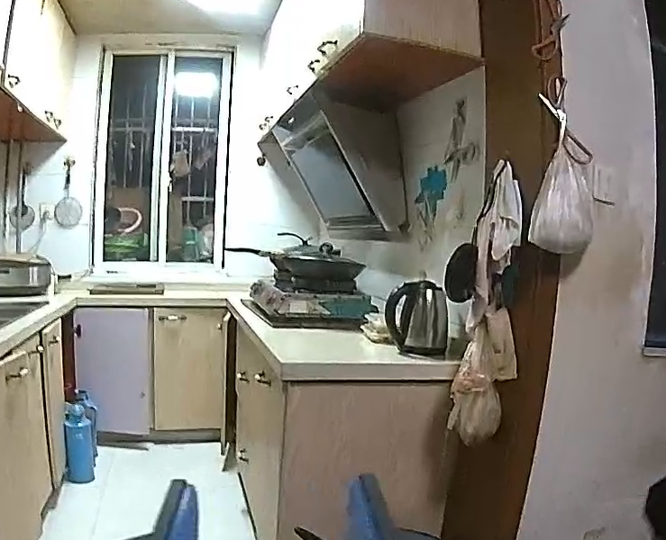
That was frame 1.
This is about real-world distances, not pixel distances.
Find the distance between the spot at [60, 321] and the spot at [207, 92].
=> 1.71 meters
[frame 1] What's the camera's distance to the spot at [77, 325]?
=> 2.54 meters
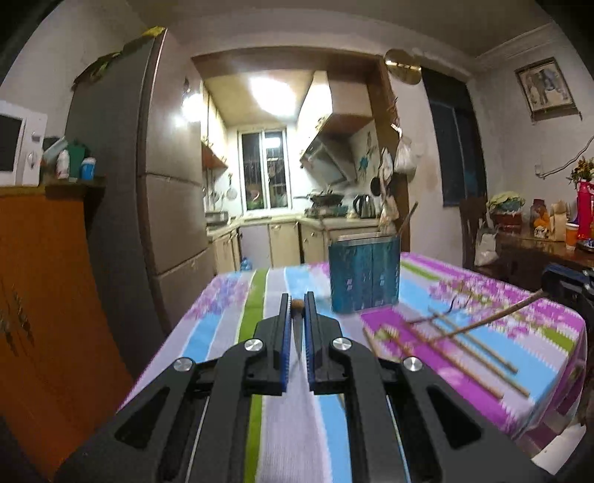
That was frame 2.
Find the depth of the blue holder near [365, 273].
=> 0.41 meters
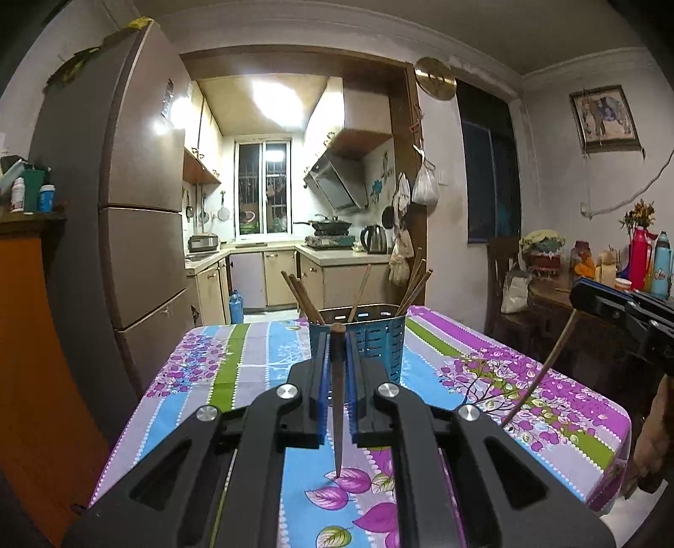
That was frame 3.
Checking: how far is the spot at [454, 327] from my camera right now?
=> 0.65 meters
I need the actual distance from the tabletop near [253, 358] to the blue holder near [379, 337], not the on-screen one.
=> 0.30 meters
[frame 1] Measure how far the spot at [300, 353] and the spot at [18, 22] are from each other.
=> 1.66 meters
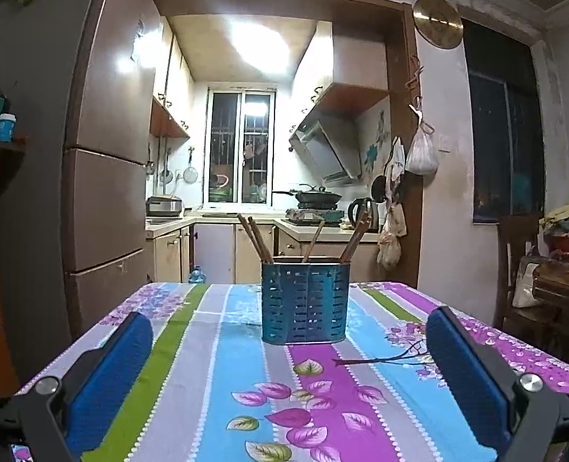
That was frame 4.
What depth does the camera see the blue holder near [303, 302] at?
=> 0.53 meters
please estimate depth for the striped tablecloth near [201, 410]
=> 0.33 meters
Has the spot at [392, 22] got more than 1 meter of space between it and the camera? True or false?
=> true
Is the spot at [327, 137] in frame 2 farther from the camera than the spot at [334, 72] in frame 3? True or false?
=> true
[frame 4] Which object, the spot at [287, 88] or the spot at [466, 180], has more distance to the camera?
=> the spot at [287, 88]
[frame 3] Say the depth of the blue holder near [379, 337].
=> 0.37 meters
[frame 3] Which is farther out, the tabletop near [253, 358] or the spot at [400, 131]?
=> the spot at [400, 131]
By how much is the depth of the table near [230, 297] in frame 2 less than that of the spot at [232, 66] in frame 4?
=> 2.51 meters
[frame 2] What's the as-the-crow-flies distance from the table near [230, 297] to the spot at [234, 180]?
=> 3.09 meters
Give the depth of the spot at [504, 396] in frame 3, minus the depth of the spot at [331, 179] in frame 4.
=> -2.51 meters
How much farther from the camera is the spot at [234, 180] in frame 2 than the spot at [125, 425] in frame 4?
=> 3.04 meters
